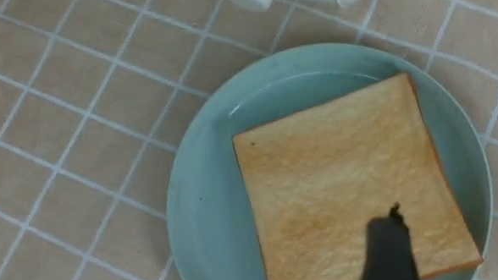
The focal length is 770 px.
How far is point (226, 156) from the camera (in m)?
0.461
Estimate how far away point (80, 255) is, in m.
0.465
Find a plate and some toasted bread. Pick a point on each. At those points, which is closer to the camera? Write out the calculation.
Plate: pixel (304, 75), depth ≈ 47.0 cm
Toasted bread: pixel (338, 162), depth ≈ 42.4 cm
Depths: 42.4 < 47.0
Closer: toasted bread
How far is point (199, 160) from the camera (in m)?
0.458
